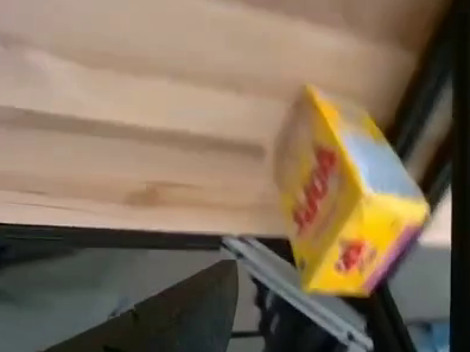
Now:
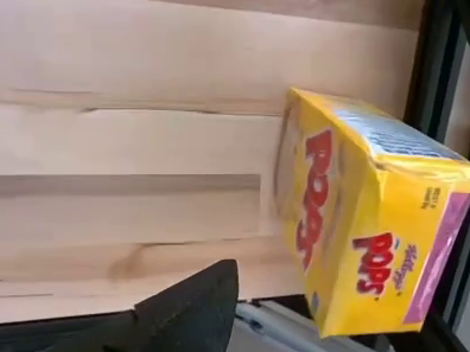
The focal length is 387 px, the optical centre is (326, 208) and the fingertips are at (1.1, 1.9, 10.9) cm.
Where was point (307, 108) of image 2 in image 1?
[319, 118]
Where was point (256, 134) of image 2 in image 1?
[265, 113]
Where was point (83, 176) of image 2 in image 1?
[121, 125]
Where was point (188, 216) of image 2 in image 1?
[199, 168]
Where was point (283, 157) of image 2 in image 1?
[289, 143]
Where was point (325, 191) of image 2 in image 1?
[323, 192]
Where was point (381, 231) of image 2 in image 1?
[358, 239]
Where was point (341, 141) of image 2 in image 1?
[342, 166]
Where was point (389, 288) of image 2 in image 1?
[355, 271]
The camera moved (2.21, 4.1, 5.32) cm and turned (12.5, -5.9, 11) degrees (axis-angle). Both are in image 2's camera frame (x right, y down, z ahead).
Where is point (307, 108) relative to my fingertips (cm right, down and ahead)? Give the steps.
Same point in image 1: (319, 118)
Lens distortion: small
Without the rotation = (319, 118) rotated by (-12.5, 5.9, -11) degrees = (350, 203)
Parallax in y = 203 - 108 = 95 px
Pixels from centre = 203 - 208 = -5 px
Depth = (focal length × move down - pixels from centre × move ahead) / parallax = (387 × 4.1 - (-5) × 5.32) / 95 = (1586.7 - (-26.6)) / 95 = 1613.3 / 95 = 17.0 cm
Right of the camera = (x - centre x) × depth / focal length = (307 - 326) × 17.0 / 387 = -0.8 cm
Down from the camera = (y - centre y) × depth / focal length = (108 - 208) × 17.0 / 387 = -4.4 cm
From the fingertips = (right, down, depth) - fingertips = (-0.8, -4.4, 17.0) - (1.1, 1.9, 10.9) = (-1.9, -6.3, 6.1) cm
Between the fingers? no
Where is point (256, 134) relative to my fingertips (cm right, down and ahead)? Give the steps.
Same point in image 1: (265, 113)
Lens distortion: small
Without the rotation = (265, 113) rotated by (-12.5, 5.9, -11) degrees = (298, 208)
Parallax in y = 208 - 134 = 74 px
Pixels from centre = 208 - 208 = 0 px
Depth = (focal length × move down - pixels from centre × move ahead) / parallax = (387 × 4.1 - 0 × 5.32) / 74 = (1586.7 - 0) / 74 = 1586.7 / 74 = 21.4 cm
Right of the camera = (x - centre x) × depth / focal length = (256 - 326) × 21.4 / 387 = -3.9 cm
Down from the camera = (y - centre y) × depth / focal length = (134 - 208) × 21.4 / 387 = -4.1 cm
From the fingertips = (right, down, depth) - fingertips = (-3.9, -4.1, 21.4) - (1.1, 1.9, 10.9) = (-5.0, -6.0, 10.5) cm
Between the fingers? no
